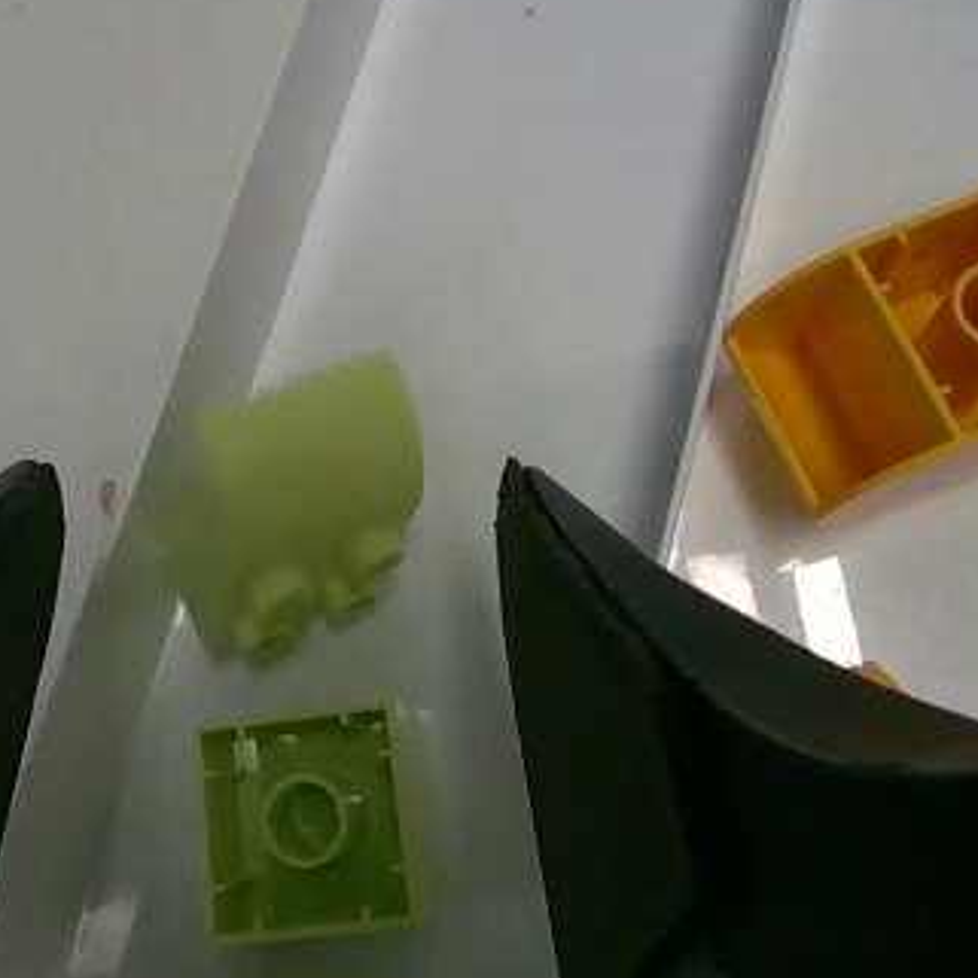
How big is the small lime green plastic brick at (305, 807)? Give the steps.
Physical size ≈ 3.1 cm
Edge pixels: (296, 718), (320, 933)
Apparent size = √((320 - 296)² + (933 - 718)²) = 216 px
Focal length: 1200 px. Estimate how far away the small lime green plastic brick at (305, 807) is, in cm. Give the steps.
Distance = focal length × physical size / apparent size = 1200 × 3.1 / 216 = 17.2 cm
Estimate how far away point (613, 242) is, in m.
0.217
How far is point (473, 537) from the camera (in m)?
0.205
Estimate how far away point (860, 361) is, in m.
0.170
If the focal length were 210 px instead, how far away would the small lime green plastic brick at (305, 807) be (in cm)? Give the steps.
Distance = focal length × physical size / apparent size = 210 × 3.1 / 216 = 3.0 cm
